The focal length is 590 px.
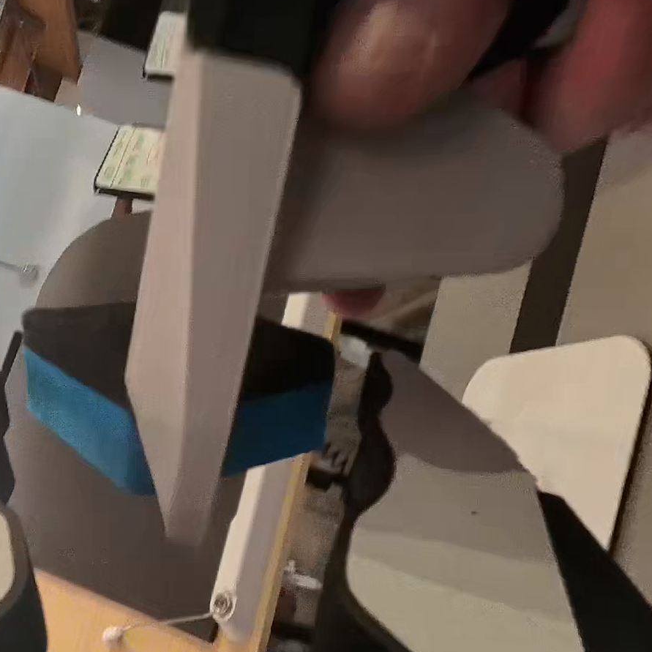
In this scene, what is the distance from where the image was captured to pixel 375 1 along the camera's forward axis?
79 mm

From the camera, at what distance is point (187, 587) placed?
302mm

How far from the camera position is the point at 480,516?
0.087 m

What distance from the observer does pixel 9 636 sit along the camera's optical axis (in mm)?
58

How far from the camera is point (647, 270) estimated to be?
0.387 meters

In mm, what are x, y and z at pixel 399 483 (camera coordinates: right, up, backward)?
(10, -24, -91)

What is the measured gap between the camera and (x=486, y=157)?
9.8 centimetres

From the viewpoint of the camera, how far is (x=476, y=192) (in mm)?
96

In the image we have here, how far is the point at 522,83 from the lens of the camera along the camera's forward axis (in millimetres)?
142

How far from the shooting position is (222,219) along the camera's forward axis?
0.077 meters
